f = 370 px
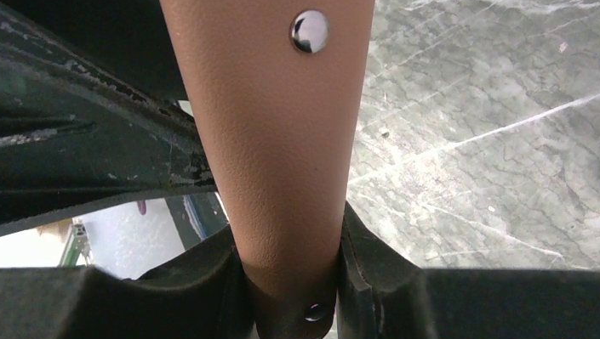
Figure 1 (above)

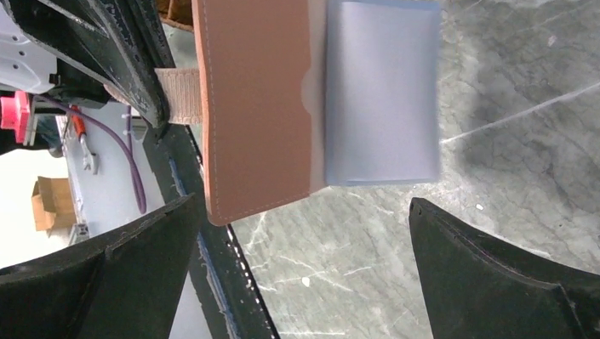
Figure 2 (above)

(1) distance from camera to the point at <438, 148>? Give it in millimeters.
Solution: 255mm.
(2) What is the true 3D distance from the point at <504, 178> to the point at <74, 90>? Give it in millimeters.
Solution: 519mm.
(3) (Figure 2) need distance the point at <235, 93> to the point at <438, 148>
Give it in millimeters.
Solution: 170mm.
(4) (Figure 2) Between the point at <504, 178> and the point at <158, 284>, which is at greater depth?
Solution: The point at <504, 178>.
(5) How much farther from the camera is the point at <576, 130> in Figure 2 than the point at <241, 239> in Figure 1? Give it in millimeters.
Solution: 113mm.
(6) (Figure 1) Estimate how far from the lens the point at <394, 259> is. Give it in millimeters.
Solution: 82mm.
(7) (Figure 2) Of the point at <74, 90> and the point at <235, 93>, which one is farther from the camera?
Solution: The point at <74, 90>.
